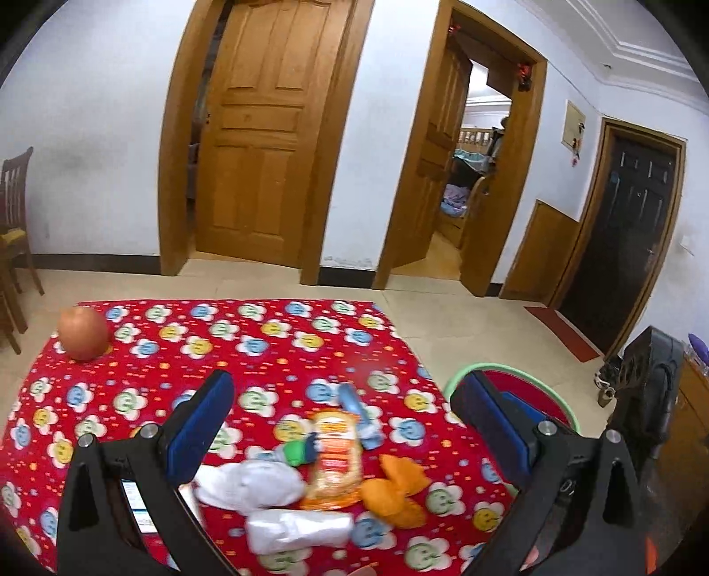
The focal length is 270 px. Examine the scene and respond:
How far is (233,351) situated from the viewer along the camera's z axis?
0.999ft

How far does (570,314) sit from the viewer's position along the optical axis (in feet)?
6.610

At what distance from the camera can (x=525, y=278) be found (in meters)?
2.024

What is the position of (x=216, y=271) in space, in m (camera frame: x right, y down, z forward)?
(-0.835, -0.138, 1.551)

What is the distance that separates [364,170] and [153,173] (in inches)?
45.83

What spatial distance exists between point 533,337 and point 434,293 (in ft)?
2.691

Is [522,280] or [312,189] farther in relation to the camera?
[522,280]

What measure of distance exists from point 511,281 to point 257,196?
2049mm

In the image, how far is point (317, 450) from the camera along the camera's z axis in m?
0.197

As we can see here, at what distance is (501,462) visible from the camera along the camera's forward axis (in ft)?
0.211

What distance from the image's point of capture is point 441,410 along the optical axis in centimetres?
28.6

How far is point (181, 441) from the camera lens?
0.060m

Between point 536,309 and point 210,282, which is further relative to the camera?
point 536,309

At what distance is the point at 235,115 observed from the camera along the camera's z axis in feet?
4.269

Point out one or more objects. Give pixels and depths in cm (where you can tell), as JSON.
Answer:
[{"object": "blue wrapper", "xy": [359, 412], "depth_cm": 25.7}, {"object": "brown egg-like ball", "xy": [82, 332]}, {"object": "red smiley-flower cloth", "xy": [265, 349], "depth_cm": 32.2}, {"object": "green cap", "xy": [294, 451], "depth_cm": 19.4}, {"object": "clear plastic wrapper", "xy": [297, 527]}, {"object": "black appliance", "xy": [652, 380]}]

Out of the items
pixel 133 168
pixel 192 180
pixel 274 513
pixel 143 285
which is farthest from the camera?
pixel 192 180

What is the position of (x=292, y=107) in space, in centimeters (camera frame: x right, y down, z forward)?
(-33.9, -108.5, 129.1)

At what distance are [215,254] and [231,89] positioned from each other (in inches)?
44.73
